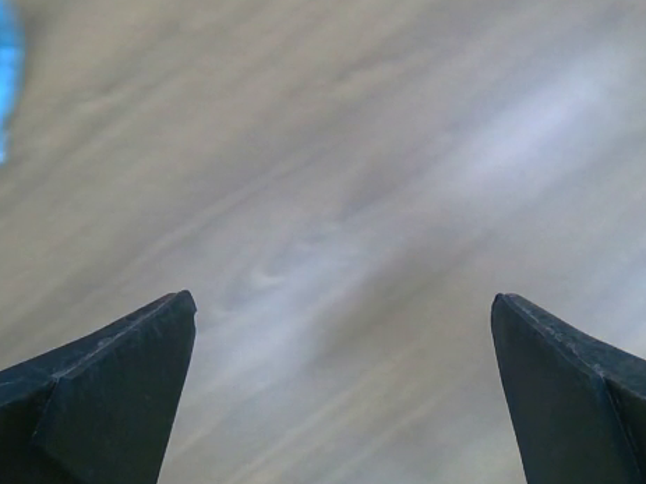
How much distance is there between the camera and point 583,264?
0.34m

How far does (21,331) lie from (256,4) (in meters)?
0.27

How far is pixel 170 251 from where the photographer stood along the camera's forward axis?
368 millimetres

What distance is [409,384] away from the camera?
34.7cm

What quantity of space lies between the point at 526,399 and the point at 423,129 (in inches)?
10.51

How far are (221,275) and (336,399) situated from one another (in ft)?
0.36

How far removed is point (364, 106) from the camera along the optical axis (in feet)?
1.20

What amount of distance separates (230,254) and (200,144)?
3.05 inches

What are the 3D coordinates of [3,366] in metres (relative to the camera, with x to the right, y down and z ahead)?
(-0.209, 0.082, 0.371)

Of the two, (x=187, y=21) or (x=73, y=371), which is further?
(x=187, y=21)

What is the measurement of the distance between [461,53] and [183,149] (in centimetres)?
19.8

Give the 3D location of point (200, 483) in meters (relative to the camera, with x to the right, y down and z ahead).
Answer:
(-0.078, 0.154, 0.353)

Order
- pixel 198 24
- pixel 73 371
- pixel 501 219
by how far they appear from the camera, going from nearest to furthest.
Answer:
pixel 73 371 → pixel 501 219 → pixel 198 24

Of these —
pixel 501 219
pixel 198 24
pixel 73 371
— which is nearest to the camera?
pixel 73 371

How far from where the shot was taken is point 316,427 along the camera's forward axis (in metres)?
0.35

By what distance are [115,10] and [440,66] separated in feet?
0.75

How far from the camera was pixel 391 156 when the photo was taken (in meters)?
0.36

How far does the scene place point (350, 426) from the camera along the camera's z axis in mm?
348

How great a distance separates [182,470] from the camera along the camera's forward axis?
0.35m

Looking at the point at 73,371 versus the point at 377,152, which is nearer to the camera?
the point at 73,371

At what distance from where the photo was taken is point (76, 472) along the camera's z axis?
0.09 m

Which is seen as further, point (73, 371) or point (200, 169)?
point (200, 169)

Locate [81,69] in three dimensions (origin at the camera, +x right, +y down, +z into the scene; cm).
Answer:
(-16.5, -11.9, 38.5)
